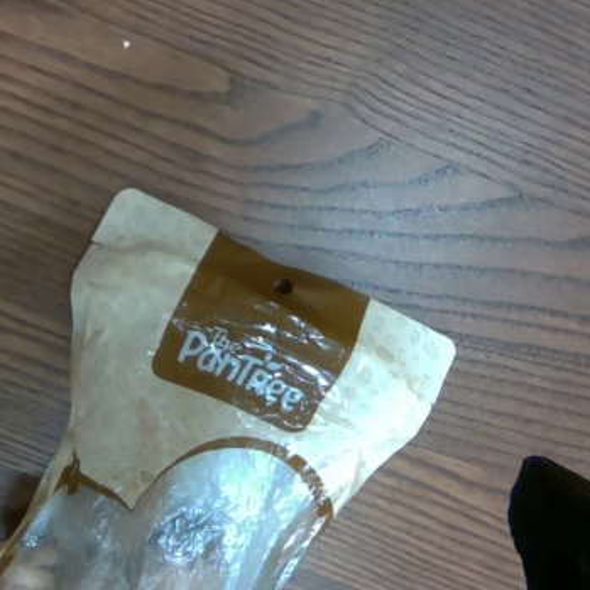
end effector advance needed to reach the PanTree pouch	4.3 inches
